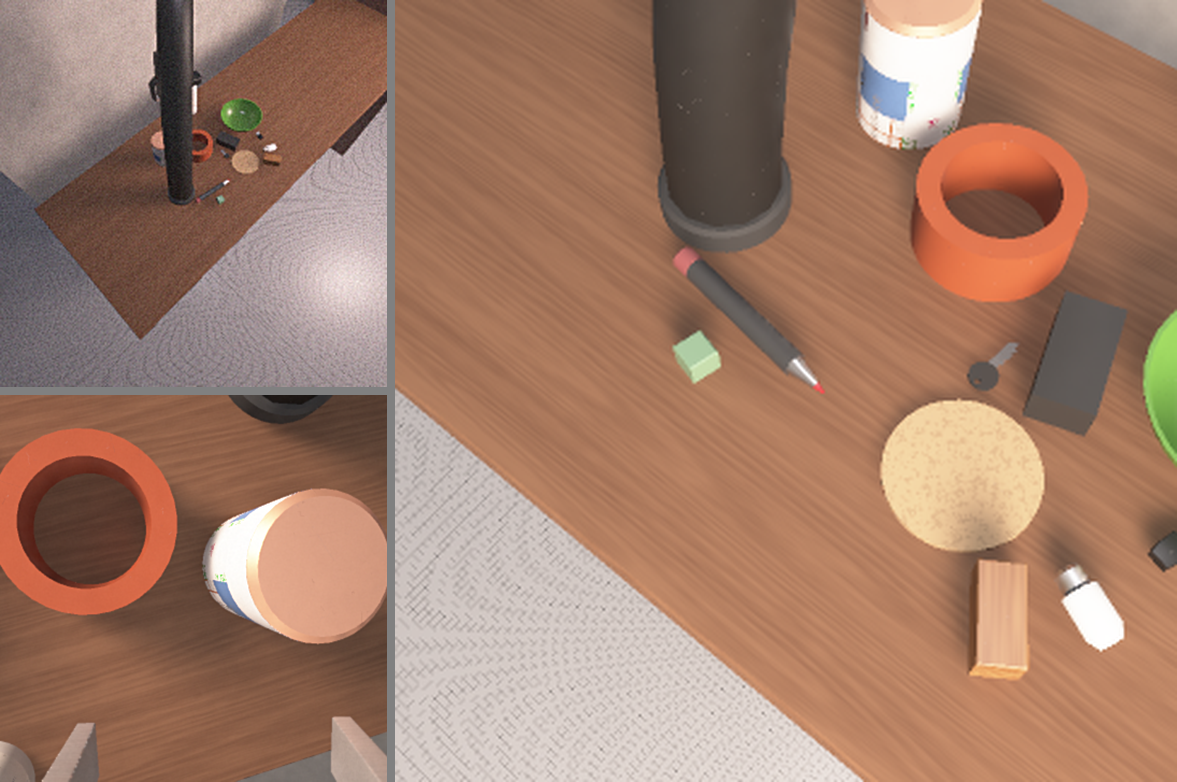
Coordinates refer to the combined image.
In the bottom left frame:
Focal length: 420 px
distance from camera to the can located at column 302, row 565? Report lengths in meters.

0.196 meters

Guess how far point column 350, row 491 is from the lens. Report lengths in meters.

0.316 meters

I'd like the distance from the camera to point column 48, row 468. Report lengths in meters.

0.238 meters

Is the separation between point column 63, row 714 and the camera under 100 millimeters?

no

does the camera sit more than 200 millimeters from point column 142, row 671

yes

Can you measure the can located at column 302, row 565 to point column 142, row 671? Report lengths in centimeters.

15.1 centimeters

